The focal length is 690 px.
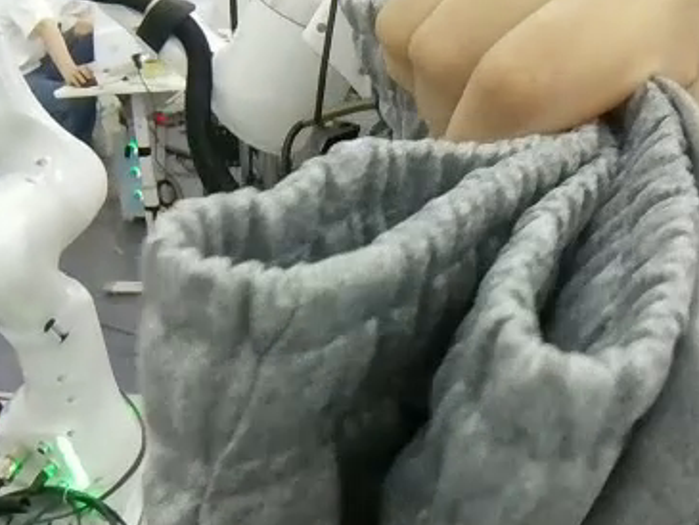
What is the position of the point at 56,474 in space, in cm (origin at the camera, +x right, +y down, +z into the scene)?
(-36.4, 25.1, 77.2)

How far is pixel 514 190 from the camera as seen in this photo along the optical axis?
0.086m

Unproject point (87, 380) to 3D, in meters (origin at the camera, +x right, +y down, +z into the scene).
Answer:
(-0.306, 0.132, 0.760)

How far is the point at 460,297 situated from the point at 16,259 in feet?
2.108

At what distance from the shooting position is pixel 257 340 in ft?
0.237

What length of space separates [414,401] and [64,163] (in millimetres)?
711

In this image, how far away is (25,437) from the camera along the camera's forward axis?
0.775 meters

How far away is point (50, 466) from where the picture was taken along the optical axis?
2.547 ft

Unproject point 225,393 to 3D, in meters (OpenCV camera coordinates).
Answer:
(-0.014, 0.014, 0.074)

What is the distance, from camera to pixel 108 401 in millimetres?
797

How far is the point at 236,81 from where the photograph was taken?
462 mm

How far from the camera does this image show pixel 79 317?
2.405 feet

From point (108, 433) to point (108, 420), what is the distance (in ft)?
0.057

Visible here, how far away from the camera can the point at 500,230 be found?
3.35 inches

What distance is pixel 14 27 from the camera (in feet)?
8.753
